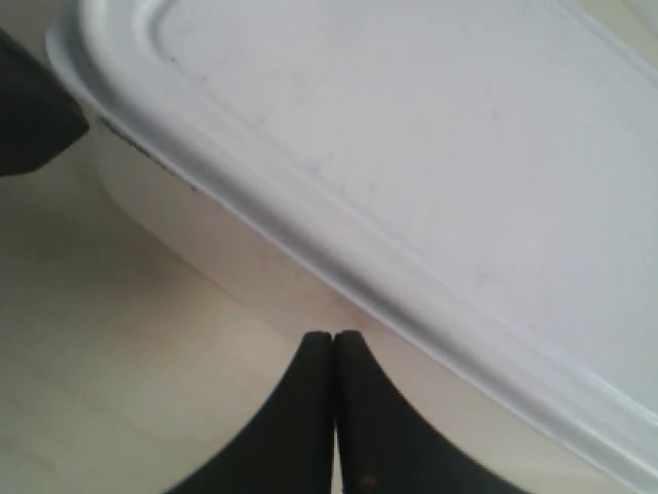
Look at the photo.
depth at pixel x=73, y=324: 15 centimeters.
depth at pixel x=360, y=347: 11 centimeters.
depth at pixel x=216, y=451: 15 centimeters.
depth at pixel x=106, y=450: 14 centimeters.
